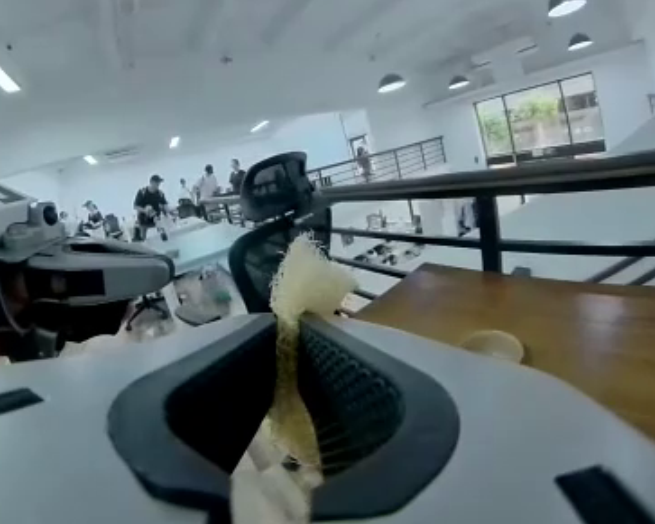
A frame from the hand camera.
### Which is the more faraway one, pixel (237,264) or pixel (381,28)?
pixel (381,28)

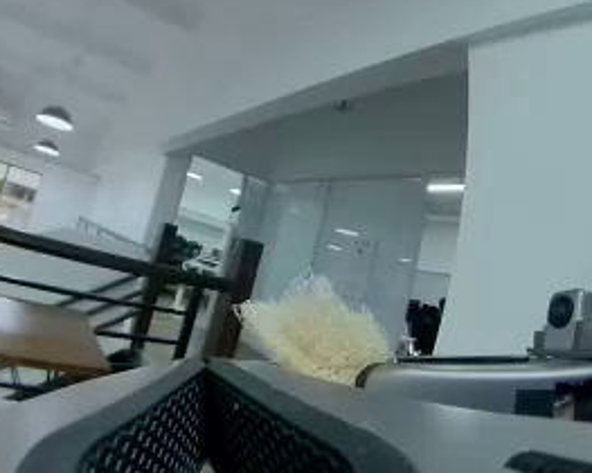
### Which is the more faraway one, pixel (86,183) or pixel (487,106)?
pixel (86,183)

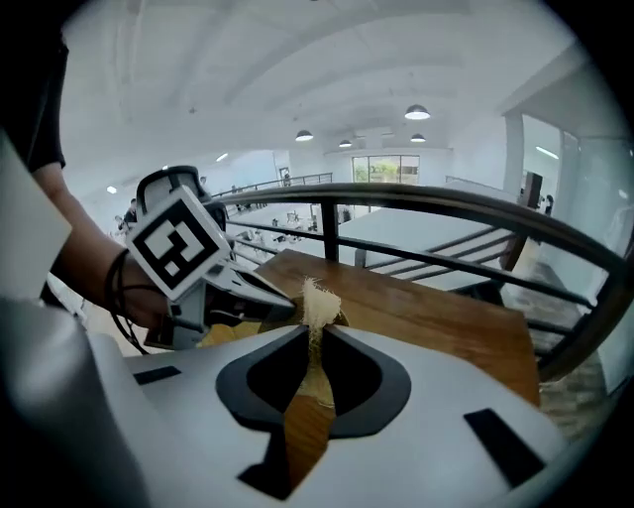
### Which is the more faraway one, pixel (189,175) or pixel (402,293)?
pixel (189,175)

